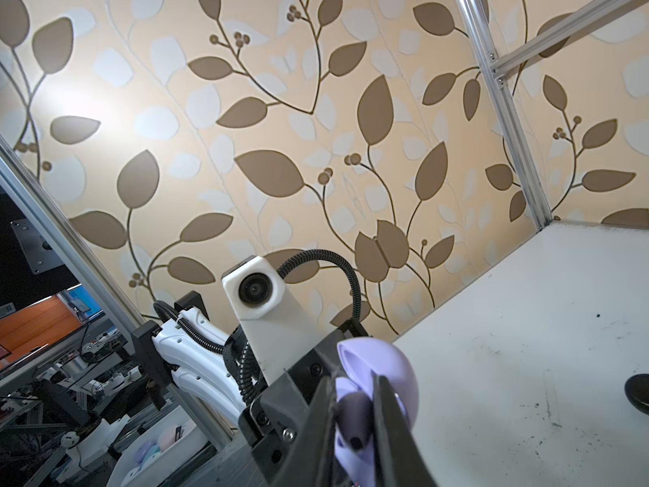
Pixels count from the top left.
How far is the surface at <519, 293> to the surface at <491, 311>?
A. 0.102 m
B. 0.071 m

B

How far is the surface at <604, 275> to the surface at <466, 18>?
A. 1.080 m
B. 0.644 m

B

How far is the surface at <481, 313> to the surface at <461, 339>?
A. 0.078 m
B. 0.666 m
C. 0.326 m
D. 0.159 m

A

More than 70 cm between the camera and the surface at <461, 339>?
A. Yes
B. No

B

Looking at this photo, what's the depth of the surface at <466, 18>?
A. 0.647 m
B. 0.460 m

A

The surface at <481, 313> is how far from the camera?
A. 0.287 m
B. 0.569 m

B

